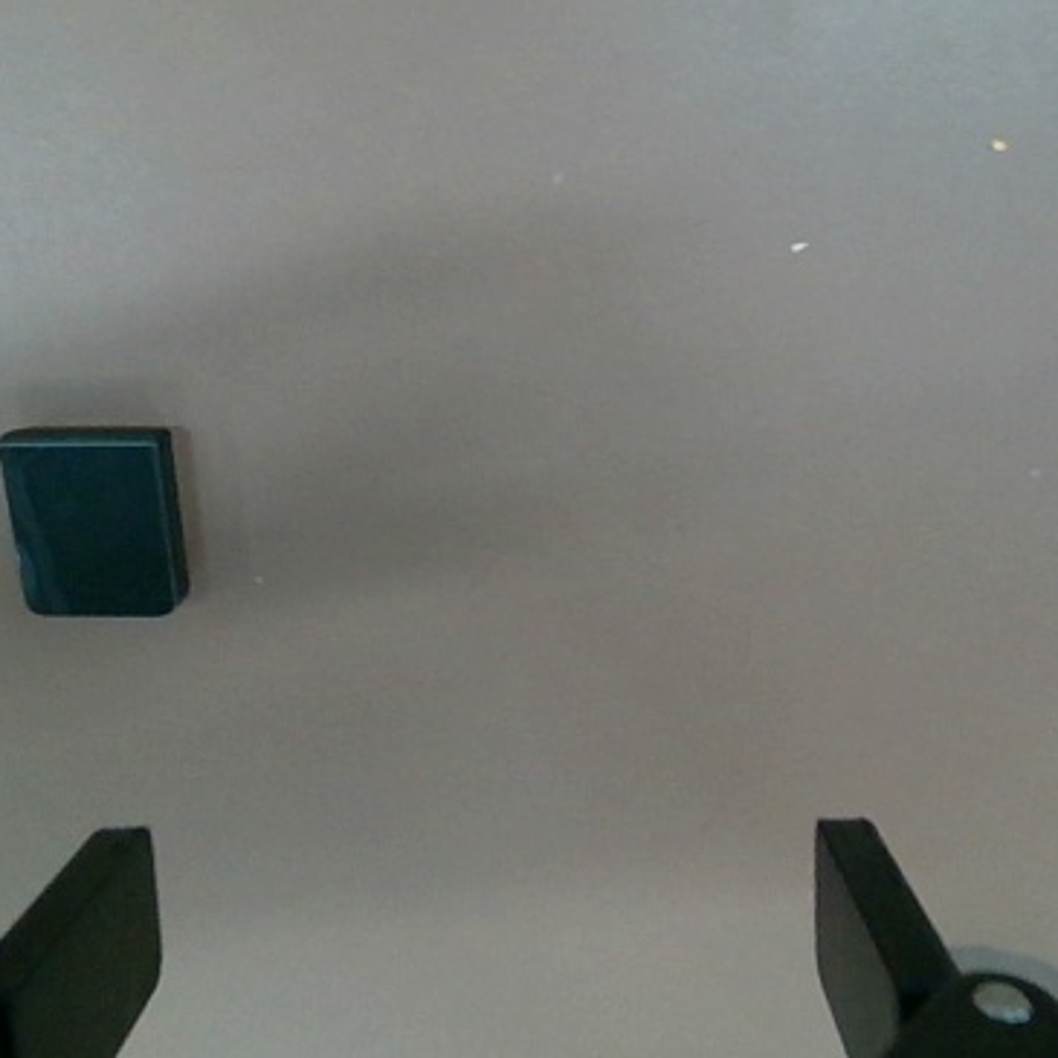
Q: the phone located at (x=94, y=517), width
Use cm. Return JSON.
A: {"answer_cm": 7.5}
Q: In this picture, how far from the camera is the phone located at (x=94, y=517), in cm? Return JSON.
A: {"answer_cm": 48.3}
